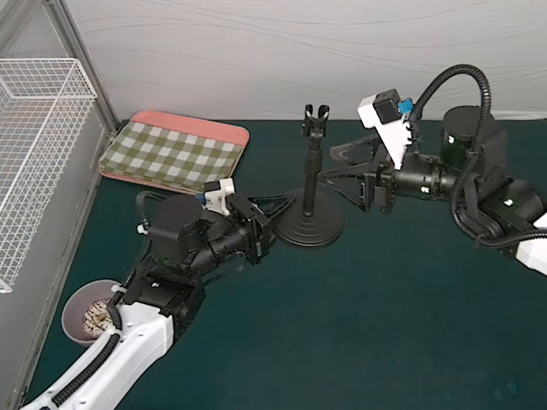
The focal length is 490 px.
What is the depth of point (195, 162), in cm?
114.8
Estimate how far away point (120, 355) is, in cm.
51.3
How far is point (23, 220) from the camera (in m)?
0.626
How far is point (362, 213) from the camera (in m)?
0.628
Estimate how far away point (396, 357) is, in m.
0.871
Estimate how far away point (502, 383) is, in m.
0.846
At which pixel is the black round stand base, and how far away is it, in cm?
(302, 232), 72.4 cm
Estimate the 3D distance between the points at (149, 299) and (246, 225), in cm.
15.7
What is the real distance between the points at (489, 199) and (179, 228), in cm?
37.0
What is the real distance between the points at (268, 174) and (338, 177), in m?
0.538
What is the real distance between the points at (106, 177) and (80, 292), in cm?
32.5
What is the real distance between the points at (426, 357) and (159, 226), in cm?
53.6
